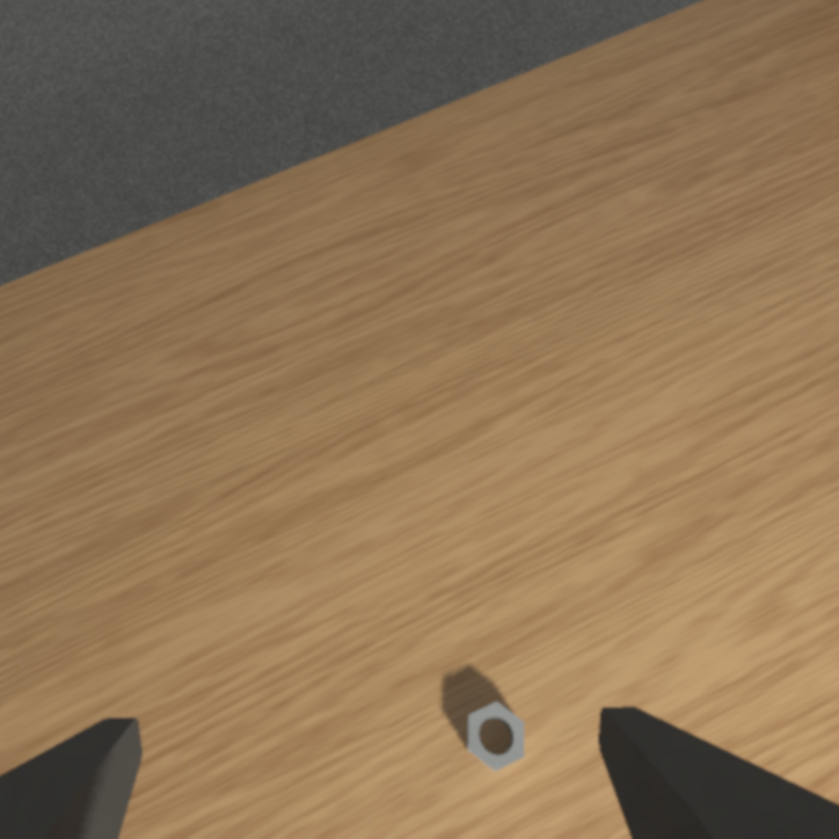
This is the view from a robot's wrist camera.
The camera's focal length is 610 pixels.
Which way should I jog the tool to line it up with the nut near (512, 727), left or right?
The answer is right.
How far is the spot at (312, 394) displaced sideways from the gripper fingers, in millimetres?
Approximately 38 mm to the left.
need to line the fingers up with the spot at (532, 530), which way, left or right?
Right!
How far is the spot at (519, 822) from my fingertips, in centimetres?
It's 32.3 cm.
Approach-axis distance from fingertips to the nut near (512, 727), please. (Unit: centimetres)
Looks like 21.9 cm.
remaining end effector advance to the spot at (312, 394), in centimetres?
The spot at (312, 394): 41.4 cm.
